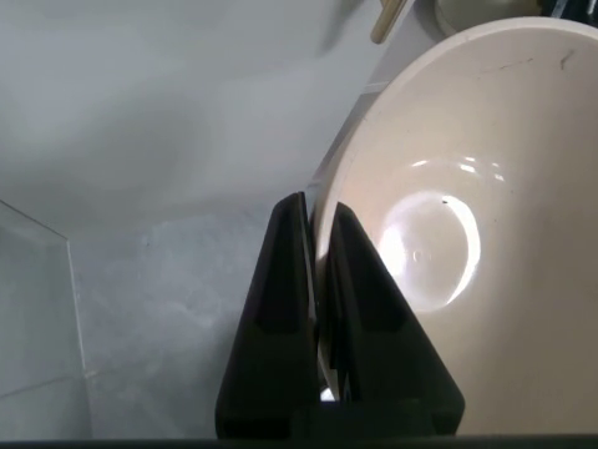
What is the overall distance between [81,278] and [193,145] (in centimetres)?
41.9

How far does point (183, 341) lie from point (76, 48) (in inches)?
22.73

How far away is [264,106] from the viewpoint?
0.409 m

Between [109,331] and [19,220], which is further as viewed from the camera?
[109,331]

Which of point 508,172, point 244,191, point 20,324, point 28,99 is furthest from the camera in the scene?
point 244,191

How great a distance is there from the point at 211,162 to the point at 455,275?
38.8 centimetres

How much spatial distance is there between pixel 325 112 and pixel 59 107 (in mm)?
267

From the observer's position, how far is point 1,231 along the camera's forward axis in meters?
0.485

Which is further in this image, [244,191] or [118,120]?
[244,191]

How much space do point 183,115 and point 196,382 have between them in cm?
52.4

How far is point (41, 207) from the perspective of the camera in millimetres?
494

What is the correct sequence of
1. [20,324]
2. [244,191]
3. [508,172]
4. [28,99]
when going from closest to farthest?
[508,172]
[28,99]
[20,324]
[244,191]

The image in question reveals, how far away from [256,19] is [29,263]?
18.82 inches

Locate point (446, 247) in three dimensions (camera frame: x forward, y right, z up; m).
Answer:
(0.181, 0.065, -0.010)

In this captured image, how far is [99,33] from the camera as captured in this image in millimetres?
257

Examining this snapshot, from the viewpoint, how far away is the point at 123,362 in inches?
27.82

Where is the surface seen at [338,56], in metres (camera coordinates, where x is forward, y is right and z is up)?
(0.359, 0.034, 0.147)

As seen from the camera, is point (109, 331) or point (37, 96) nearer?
point (37, 96)

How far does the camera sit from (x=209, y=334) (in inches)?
29.30

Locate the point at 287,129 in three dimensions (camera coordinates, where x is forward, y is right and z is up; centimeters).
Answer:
(47.5, -1.4, 11.1)

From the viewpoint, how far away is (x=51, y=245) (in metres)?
0.635

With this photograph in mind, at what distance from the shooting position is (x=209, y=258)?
30.32 inches

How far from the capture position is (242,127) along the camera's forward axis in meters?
0.441
